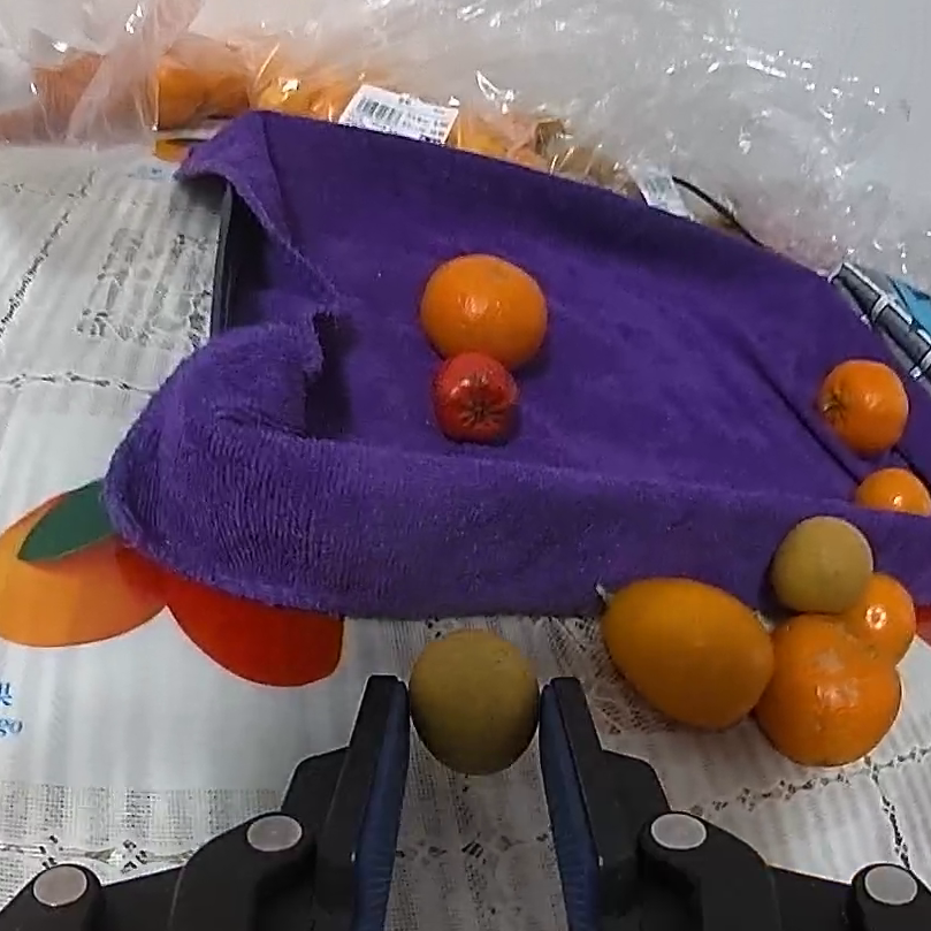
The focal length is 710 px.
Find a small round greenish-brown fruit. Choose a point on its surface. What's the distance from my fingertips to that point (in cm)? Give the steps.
Where the fingertips would meet: pixel (473, 700), depth ≈ 13.1 cm
Small round greenish-brown fruit: pixel (475, 701), depth ≈ 10.8 cm
Forward = object depth - fingertip depth = 10.8 - 13.1 = -2.3 cm
Right of the fingertips ≈ 0.0 cm
Down from the fingertips ≈ -0.6 cm
Straight-line distance = √(forward² + right² + down²) = √((-2.3)² + 0.0² + (-0.6)²) = 2.4 cm
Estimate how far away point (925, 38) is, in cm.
41.4
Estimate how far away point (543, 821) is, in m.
0.135
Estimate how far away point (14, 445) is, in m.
0.147
